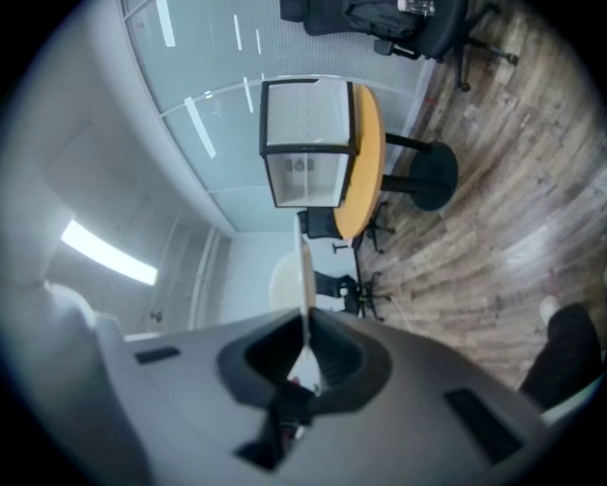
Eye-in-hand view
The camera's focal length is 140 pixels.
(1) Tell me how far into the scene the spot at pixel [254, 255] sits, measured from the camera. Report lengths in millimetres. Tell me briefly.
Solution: The camera is separated from the spot at pixel [254, 255] by 2532 mm.
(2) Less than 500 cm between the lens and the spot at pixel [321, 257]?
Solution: yes
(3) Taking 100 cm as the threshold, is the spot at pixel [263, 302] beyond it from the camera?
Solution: yes
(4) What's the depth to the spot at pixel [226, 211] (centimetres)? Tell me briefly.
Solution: Along the camera's viewing axis, the spot at pixel [226, 211] is 206.5 cm out.
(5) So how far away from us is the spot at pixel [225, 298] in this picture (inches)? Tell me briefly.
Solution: From the viewpoint of this photo, the spot at pixel [225, 298] is 85.9 in away.
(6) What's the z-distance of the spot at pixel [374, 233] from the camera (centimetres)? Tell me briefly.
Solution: In camera coordinates, the spot at pixel [374, 233] has a depth of 171.9 cm.
